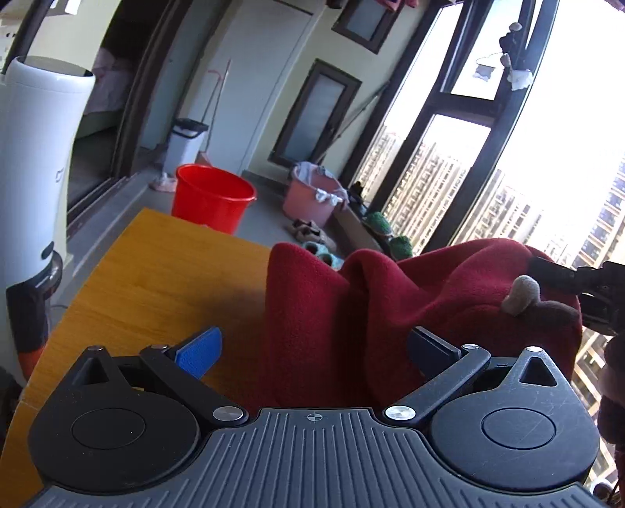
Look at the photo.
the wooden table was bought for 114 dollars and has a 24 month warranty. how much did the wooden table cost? 114 dollars
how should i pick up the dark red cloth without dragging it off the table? pinch a fold and lift straight up
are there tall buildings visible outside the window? yes, there are
How far from the camera would you say the wooden table at pixel (156, 282) is (m)? Format: JSON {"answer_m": 0.22}
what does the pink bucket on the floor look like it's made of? it looks like it's made of plastic.
